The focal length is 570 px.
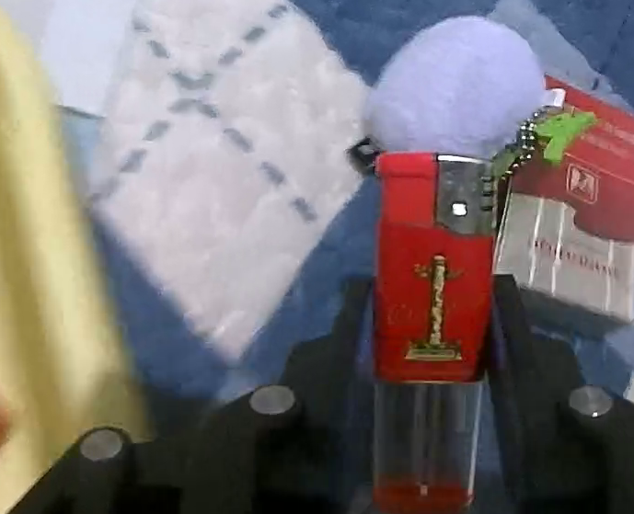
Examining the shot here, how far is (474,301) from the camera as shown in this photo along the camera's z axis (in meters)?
0.11

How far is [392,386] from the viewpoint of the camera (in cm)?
11.4

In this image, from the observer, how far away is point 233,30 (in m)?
0.20

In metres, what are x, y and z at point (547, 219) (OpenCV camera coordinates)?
(0.074, -0.011, 0.174)

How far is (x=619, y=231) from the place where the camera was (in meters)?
0.18

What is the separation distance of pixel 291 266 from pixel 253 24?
0.09m

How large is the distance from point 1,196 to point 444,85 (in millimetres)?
139

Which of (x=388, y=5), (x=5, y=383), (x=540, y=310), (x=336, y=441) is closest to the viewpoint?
(x=336, y=441)

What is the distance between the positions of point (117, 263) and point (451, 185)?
0.361 ft

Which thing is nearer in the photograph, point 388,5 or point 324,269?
point 324,269

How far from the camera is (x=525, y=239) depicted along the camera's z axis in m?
0.17

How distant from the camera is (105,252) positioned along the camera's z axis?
6.65 inches

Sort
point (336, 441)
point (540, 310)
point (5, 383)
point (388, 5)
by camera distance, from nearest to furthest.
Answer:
1. point (336, 441)
2. point (5, 383)
3. point (540, 310)
4. point (388, 5)

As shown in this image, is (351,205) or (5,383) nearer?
(5,383)

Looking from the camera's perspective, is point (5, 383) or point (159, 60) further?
point (159, 60)

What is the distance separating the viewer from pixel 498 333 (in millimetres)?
103

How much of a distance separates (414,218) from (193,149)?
0.10m

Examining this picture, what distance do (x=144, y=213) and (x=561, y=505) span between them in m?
0.14

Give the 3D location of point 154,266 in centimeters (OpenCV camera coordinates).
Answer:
(-5.0, 0.4, 17.1)

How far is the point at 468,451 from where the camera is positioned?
4.65 inches

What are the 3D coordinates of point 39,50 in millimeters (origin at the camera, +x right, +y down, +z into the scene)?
(-104, -68, 179)

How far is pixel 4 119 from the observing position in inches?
5.63

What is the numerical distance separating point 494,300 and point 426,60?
9.4cm
